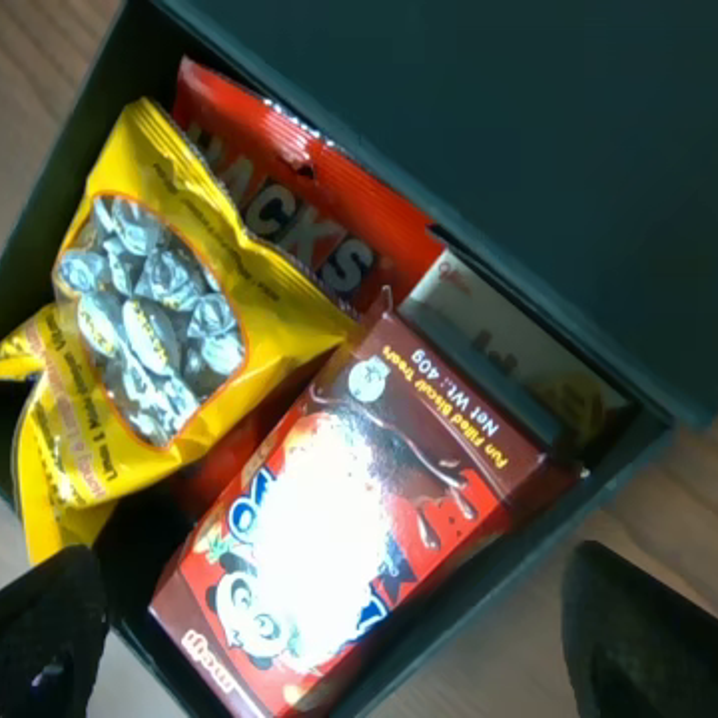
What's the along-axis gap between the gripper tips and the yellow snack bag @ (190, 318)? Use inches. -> 5.1in
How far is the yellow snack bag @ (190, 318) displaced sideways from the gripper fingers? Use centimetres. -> 4.5cm to the left
